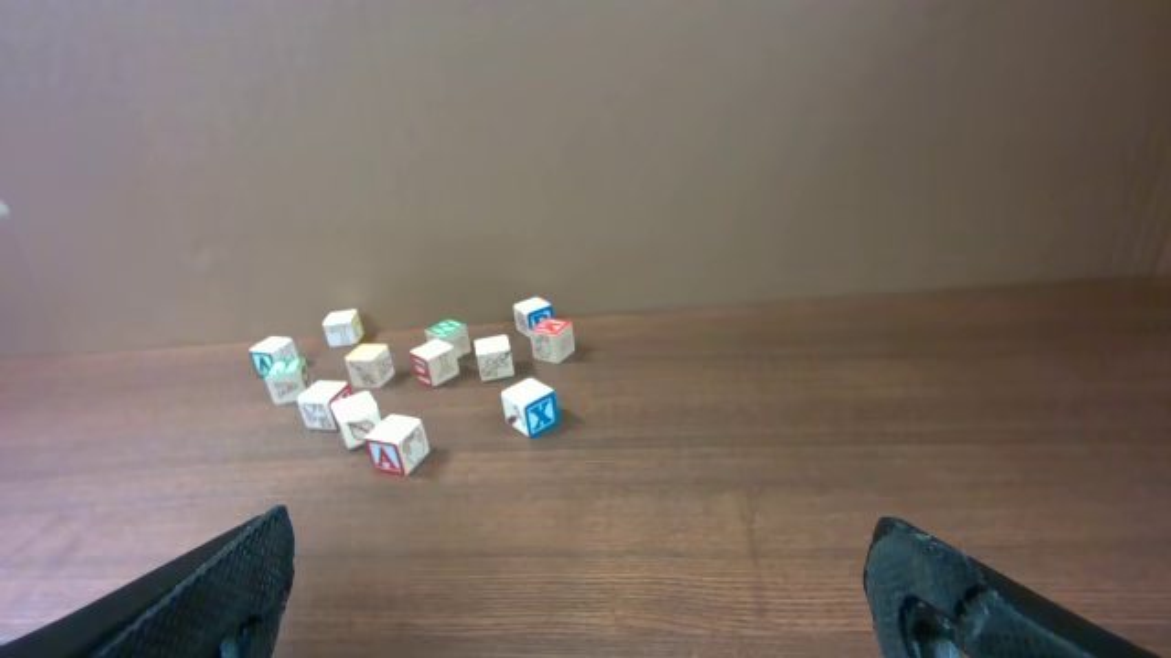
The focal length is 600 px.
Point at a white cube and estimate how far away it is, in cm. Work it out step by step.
Pixel: (531, 399)
Edge pixels: (519, 382), (543, 431)
Size in the image = √((543 − 519)² + (431 − 382)²) = 55 px
Real size ≈ 4.2 cm
Depth = focal length × real size ÷ size in the image = 600 × 4.2 ÷ 55 = 45.8 cm
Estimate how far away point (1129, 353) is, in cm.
46.3
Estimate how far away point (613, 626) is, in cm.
29.6
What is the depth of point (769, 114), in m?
0.55
